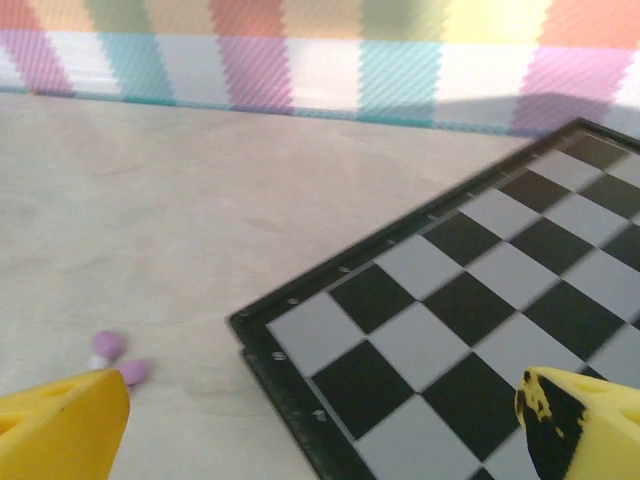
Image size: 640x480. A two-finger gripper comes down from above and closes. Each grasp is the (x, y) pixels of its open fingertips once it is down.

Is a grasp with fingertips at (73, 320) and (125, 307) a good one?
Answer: No

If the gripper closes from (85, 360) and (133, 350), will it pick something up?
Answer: Yes

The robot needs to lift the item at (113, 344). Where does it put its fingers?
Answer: [[80, 357], [139, 345]]

